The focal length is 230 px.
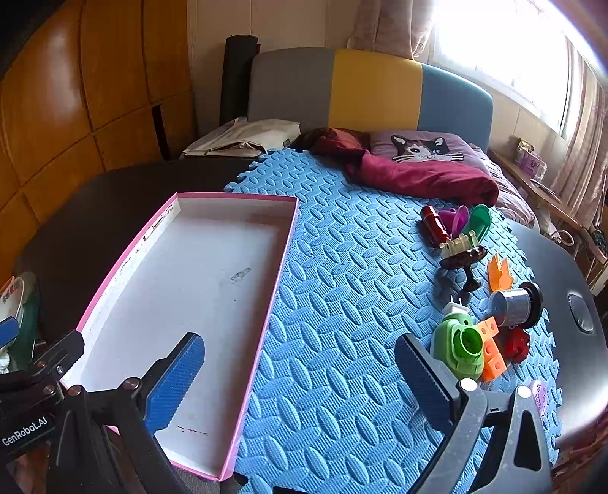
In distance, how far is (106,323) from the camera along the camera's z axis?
187mm

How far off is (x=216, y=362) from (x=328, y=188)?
1.011 feet

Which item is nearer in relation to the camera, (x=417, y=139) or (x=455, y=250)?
(x=455, y=250)

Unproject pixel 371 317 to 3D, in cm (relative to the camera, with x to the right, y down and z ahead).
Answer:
(7.0, 4.9, 21.0)

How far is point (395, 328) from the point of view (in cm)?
20.2

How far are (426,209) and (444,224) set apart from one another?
3.4cm

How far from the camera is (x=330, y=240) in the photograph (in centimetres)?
28.1

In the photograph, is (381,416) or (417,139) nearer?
(381,416)

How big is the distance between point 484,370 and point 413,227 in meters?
0.219

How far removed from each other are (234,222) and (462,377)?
1.001 feet

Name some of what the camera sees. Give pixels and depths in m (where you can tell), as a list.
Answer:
- shallow pink-rimmed white tray (263,319)
- maroon cloth (418,175): 0.362 m
- blue foam mat (342,304): 0.219 m
- red cylinder (435,226): 0.277 m
- dark cake stand (466,262): 0.211 m
- bench backrest (372,91): 0.717 m

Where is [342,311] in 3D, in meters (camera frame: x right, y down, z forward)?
(0.042, 0.043, 0.215)

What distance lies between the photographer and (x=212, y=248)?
26.4 cm

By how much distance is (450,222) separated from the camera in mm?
276

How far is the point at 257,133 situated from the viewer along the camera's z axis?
0.623m

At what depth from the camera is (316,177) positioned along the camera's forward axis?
39.5 centimetres

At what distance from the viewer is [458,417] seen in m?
0.049

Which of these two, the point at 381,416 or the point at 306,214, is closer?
the point at 381,416
